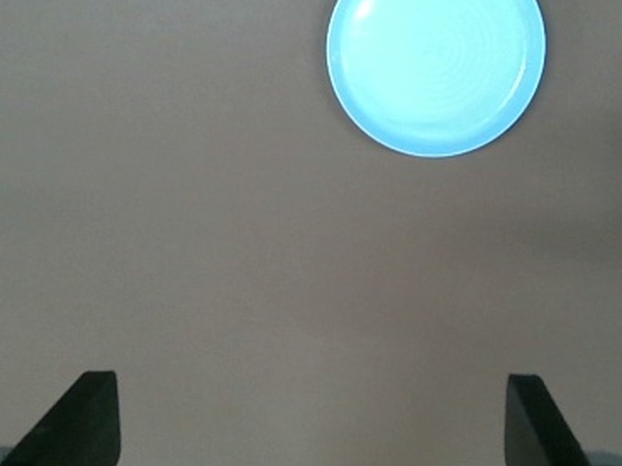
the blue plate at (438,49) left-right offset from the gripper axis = Right: 0.084 meters.
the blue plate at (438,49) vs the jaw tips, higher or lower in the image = Higher.
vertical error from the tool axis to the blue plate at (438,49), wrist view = Up: 0.125 meters.
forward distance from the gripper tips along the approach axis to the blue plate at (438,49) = 0.423 meters.
